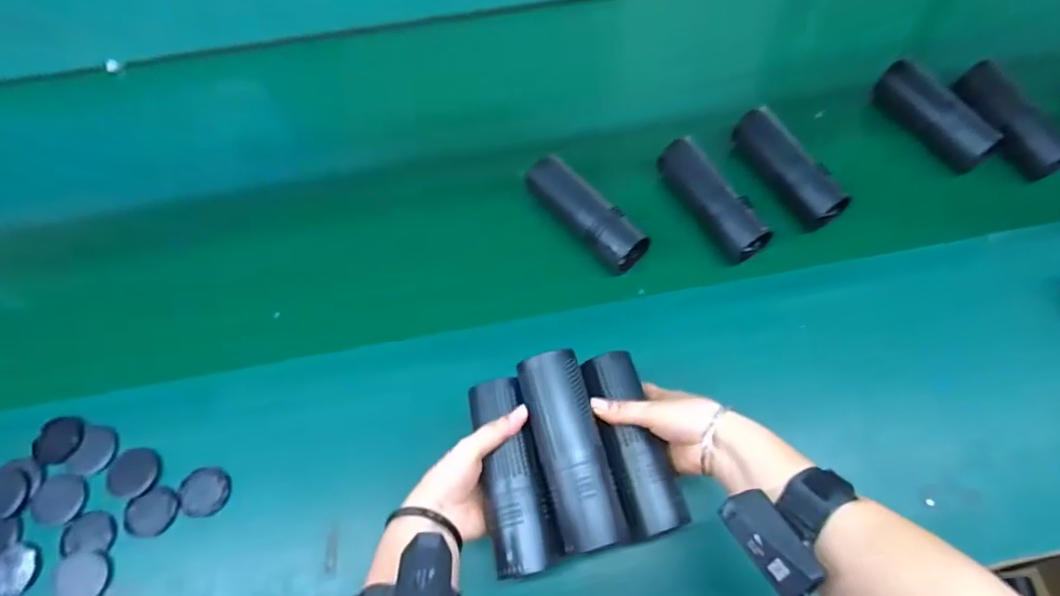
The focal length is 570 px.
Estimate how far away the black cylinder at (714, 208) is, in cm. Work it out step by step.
Edge pixels: (668, 145), (755, 254)
Actual size ≈ 16.4 cm
Size in pixels = √((755 - 668)² + (254 - 145)²) = 139 px
Depth = focal length × actual size / size in pixels = 570 × 16.4 / 139 = 67.3 cm
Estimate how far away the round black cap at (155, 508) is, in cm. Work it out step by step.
Edge pixels: (124, 511), (179, 511)
Actual size ≈ 5.5 cm
Size in pixels = 179 - 124 = 55 px
Depth = focal length × actual size / size in pixels = 570 × 5.5 / 55 = 57.0 cm
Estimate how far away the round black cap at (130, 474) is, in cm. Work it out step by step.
Edge pixels: (106, 474), (161, 474)
Actual size ≈ 5.7 cm
Size in pixels = 161 - 106 = 55 px
Depth = focal length × actual size / size in pixels = 570 × 5.7 / 55 = 59.1 cm
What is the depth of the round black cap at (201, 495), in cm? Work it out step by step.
Edge pixels: (177, 492), (231, 492)
Actual size ≈ 5.4 cm
Size in pixels = 231 - 177 = 54 px
Depth = focal length × actual size / size in pixels = 570 × 5.4 / 54 = 57.0 cm
